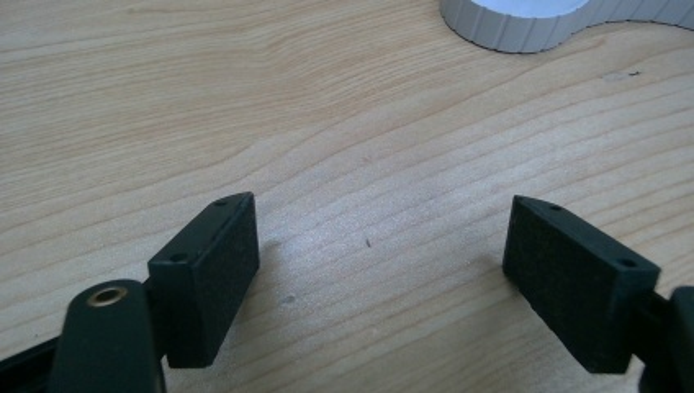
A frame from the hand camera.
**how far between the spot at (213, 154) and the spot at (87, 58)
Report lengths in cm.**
7.9

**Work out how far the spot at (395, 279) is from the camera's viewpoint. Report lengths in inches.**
4.3

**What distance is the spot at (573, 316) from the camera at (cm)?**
6.8

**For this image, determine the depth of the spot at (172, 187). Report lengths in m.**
0.121

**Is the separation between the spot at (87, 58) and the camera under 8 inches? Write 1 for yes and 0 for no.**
1

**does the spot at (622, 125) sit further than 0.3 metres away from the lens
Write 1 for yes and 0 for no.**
0

